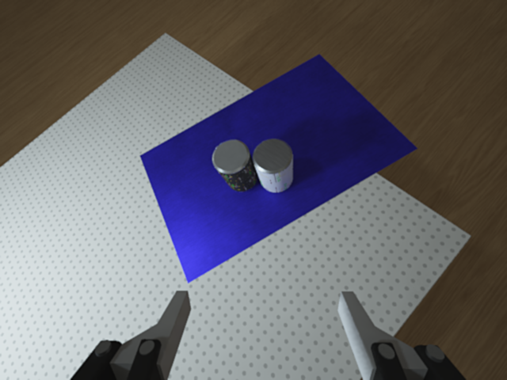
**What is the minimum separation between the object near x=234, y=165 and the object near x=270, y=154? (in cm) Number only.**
0.6

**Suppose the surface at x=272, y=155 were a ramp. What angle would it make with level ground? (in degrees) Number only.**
0

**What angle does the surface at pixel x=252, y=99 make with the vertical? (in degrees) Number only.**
90

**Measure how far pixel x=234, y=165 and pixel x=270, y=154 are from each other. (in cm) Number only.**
6.9

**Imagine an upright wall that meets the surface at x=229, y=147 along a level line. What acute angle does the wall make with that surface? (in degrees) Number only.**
90

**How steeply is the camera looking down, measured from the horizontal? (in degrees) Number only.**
68

